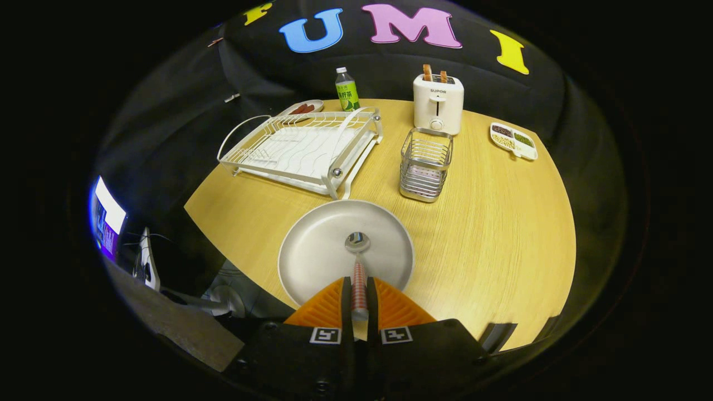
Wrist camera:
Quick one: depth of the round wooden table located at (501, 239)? The camera is 21.8 cm from the round wooden table located at (501, 239).
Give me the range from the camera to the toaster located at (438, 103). Around 31.4 cm.
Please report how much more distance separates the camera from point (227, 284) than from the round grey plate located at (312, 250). By about 81.5 cm.
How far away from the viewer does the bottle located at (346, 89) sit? Around 42.6 cm.
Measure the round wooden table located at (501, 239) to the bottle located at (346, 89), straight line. Around 56.3 cm, point to point.
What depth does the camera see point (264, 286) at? Around 24.6 cm.
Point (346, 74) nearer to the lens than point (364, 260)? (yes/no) No.
